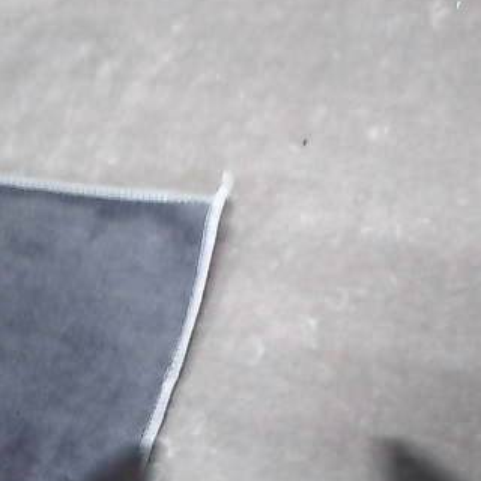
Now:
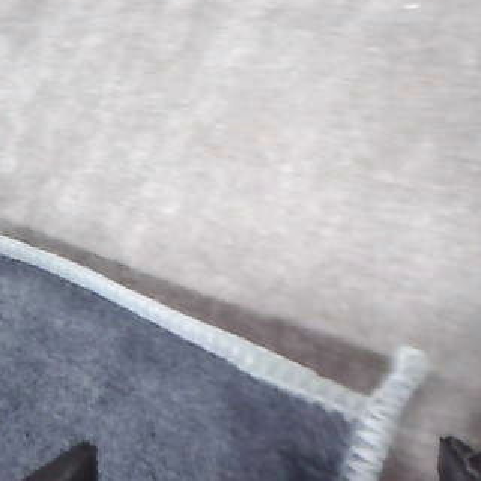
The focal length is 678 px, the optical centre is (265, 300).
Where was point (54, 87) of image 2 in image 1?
[33, 115]
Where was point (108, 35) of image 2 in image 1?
[64, 90]
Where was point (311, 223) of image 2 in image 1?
[183, 158]
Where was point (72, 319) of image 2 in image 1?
[64, 212]
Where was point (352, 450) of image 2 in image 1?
[208, 231]
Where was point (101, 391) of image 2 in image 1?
[86, 237]
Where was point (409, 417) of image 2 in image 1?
[229, 216]
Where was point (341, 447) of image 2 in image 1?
[204, 231]
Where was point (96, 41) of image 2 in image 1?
[57, 93]
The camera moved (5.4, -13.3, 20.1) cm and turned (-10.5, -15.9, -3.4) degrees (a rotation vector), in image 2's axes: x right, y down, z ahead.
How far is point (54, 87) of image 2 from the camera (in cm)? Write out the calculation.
Same point in image 1: (33, 115)
Lens distortion: small
With the camera's turn undone = (33, 115) rotated by (10.5, 15.9, 3.4) degrees = (236, -22)
Parallax in x = 236 − 54 = 182 px
Pixels from centre = 236 − 265 = -29 px
Depth = (focal length × move right − pixels from centre × move ahead) ÷ parallax = (678 × 5.4 − (-29) × 20.1) ÷ 182 = (3661.2 − (-582.9)) ÷ 182 = 4244.1 ÷ 182 = 23.3 cm
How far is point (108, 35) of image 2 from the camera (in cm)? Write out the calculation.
Same point in image 1: (64, 90)
Lens distortion: small
With the camera's turn undone = (64, 90) rotated by (10.5, 15.9, 3.4) degrees = (267, -51)
Parallax in x = 267 − 108 = 159 px
Pixels from centre = 267 − 265 = 2 px
Depth = (focal length × move right − pixels from centre × move ahead) ÷ parallax = (678 × 5.4 − 2 × 20.1) ÷ 159 = (3661.2 − 40.2) ÷ 159 = 3621 ÷ 159 = 22.8 cm
